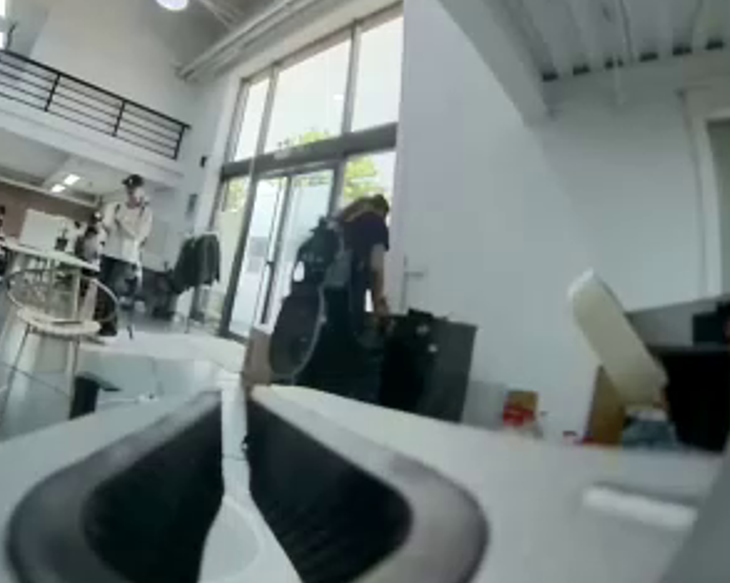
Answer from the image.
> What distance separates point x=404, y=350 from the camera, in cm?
231.9cm.
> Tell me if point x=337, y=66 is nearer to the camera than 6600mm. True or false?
True.
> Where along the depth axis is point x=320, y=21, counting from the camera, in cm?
390.7cm.
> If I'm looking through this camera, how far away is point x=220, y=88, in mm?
5083mm.
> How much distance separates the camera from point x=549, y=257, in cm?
259.4cm.
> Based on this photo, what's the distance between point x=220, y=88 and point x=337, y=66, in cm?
218.6cm.
